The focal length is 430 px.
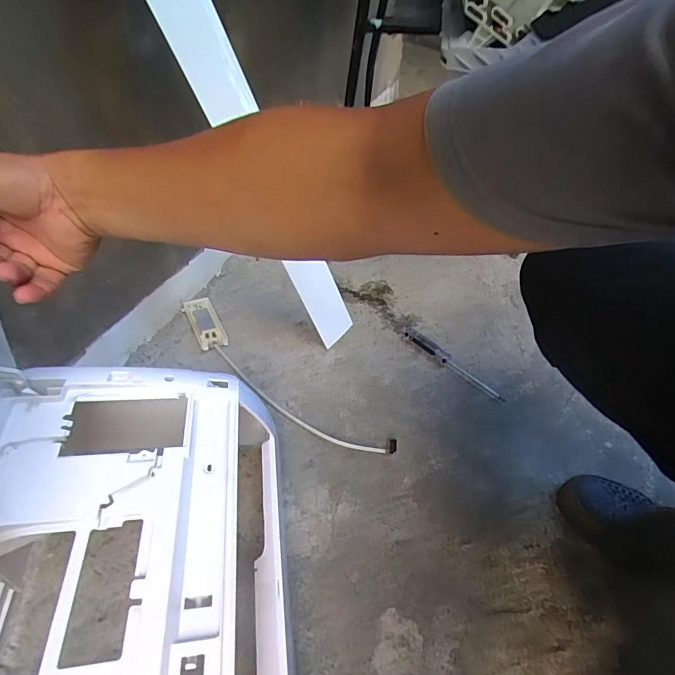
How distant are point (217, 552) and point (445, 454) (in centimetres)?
41.4

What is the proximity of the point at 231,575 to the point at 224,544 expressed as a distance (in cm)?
2.8

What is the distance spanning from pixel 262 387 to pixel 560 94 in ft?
2.11

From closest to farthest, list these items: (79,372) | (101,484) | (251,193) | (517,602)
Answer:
(251,193)
(101,484)
(79,372)
(517,602)

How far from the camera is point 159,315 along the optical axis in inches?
32.02

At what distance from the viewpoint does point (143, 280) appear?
759mm

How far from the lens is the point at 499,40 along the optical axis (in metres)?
0.58

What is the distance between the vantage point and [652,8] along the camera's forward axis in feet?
0.56

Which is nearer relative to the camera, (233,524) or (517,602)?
(233,524)

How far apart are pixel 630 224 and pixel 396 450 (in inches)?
21.16

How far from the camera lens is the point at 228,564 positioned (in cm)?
39.0

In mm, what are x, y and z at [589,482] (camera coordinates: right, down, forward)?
(375, 216, 636)

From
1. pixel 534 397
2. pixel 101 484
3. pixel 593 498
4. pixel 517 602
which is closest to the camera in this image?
pixel 101 484

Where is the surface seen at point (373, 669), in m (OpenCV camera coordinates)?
(0.042, 0.384, 0.495)

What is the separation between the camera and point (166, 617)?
34.6 centimetres

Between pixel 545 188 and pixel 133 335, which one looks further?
pixel 133 335

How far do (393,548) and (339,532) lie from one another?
0.08 metres

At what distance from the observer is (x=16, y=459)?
410mm

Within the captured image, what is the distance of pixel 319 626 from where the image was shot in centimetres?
52.1

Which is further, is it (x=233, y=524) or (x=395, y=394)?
(x=395, y=394)

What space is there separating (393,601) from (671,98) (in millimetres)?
576

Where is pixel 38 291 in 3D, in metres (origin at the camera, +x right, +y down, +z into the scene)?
(-0.247, -0.038, 0.352)

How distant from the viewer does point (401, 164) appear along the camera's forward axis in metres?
0.24
